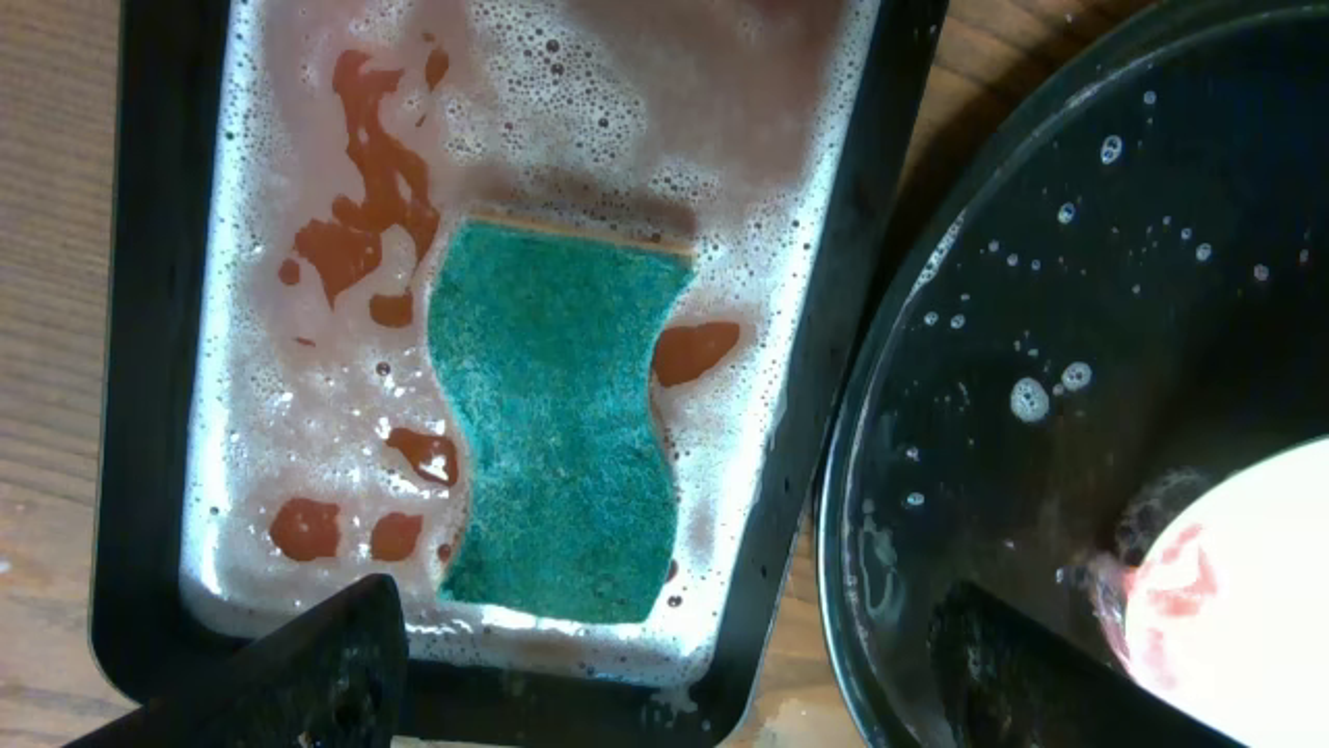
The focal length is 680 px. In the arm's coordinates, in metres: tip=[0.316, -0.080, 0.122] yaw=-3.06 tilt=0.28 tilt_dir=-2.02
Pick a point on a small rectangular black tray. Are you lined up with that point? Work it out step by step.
Small rectangular black tray: at (154, 647)
Where the gripper would land: (614, 413)
Offset right in the image: about -0.140 m
Offset up in the image: about -0.073 m
Image right, in the arm's axes = (cos(yaw), sin(yaw)) = (cos(-3.06), sin(-3.06)) = (-0.997, -0.082)
Image up, in the arm's axes = (-sin(yaw), cos(yaw)) = (0.082, -0.997)
Move = offset right * image right + offset up * image up = -0.140 * (-0.997, -0.082) + (-0.073) * (0.082, -0.997) = (0.134, 0.084) m
Goal = tip + move = (0.316, -0.080) + (0.134, 0.084) = (0.450, 0.004) m
Distance to move = sqrt(0.134^2 + 0.084^2) = 0.158 m
Lined up (within 0.02 m)? 0.158 >= 0.02, so no
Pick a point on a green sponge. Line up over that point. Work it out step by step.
Green sponge: at (551, 302)
Where the gripper would land: (614, 413)
Offset right in the image: about -0.017 m
Offset up in the image: about 0.033 m
Image right, in the arm's axes = (cos(yaw), sin(yaw)) = (cos(-3.06), sin(-3.06)) = (-0.997, -0.082)
Image up, in the arm's axes = (-sin(yaw), cos(yaw)) = (0.082, -0.997)
Move = offset right * image right + offset up * image up = -0.017 * (-0.997, -0.082) + 0.033 * (0.082, -0.997) = (0.020, -0.032) m
Goal = tip + move = (0.316, -0.080) + (0.020, -0.032) = (0.336, -0.112) m
Distance to move = sqrt(0.020^2 + (-0.032)^2) = 0.038 m
Lined up before the move (within 0.02 m)? 0.038 >= 0.02, so no
